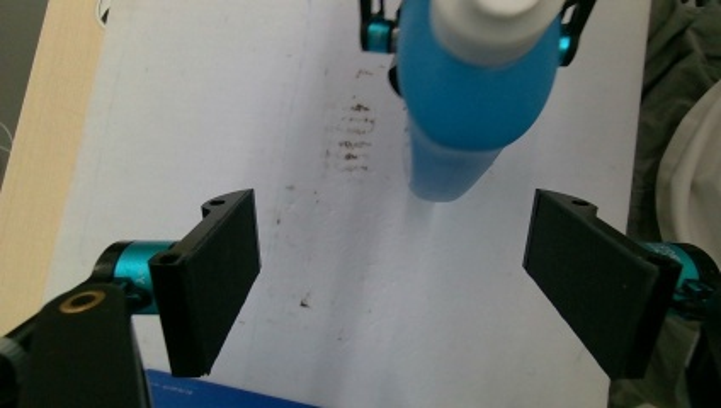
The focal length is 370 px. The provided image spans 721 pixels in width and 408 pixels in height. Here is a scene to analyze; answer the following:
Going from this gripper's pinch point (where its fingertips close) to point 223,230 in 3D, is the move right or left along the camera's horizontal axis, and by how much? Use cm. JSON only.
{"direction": "left", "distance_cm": 4.1}

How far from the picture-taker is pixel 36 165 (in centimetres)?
37.5

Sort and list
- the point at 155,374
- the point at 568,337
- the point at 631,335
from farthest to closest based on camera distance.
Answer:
the point at 155,374
the point at 568,337
the point at 631,335

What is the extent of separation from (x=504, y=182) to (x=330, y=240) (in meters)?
0.159

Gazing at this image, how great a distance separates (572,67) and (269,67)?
0.273 meters

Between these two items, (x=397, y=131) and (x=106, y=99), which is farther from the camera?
(x=106, y=99)

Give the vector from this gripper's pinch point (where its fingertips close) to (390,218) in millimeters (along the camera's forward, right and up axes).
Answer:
(209, 16, -5)

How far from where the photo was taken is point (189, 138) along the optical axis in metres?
0.345

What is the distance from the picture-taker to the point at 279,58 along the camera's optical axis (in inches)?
13.57

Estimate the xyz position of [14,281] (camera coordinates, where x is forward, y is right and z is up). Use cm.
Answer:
(36.2, -34.2, -7.6)

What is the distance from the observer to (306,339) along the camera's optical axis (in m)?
0.318

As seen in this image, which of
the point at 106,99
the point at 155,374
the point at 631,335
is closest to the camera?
the point at 631,335

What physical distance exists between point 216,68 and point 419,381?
1.103ft

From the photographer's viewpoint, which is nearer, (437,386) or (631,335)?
(631,335)

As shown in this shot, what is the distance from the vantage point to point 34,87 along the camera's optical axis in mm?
386

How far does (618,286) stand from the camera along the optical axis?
0.237 feet

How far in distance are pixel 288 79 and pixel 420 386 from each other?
0.296 metres

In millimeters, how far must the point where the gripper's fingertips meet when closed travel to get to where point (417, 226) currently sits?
211

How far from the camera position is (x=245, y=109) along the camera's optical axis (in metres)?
0.343

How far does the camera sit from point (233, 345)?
1.058 feet

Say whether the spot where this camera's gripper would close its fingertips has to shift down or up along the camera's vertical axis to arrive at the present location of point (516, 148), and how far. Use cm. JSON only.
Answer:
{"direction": "up", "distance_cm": 5.6}

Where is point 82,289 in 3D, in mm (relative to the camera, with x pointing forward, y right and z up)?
(65, -50, -15)

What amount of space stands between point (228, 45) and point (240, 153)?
0.352 ft

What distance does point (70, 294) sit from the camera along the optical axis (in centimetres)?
6.4

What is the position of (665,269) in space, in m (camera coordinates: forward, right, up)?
(0.064, 0.053, -0.011)

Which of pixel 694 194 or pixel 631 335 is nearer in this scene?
pixel 631 335

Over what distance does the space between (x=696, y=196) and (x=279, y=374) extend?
0.393 m
